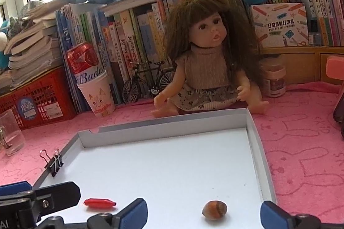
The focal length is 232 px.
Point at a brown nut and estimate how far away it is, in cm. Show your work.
Position in the image: (215, 209)
Edges: (202, 210), (226, 210)
Span in the image = 226 - 202 = 24 px
Real span ≈ 2.3 cm
Depth = focal length · real span / span in the image = 232 · 2.3 / 24 = 22.2 cm
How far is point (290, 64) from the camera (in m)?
0.447
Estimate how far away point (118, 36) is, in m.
0.491
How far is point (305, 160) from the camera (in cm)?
27.4
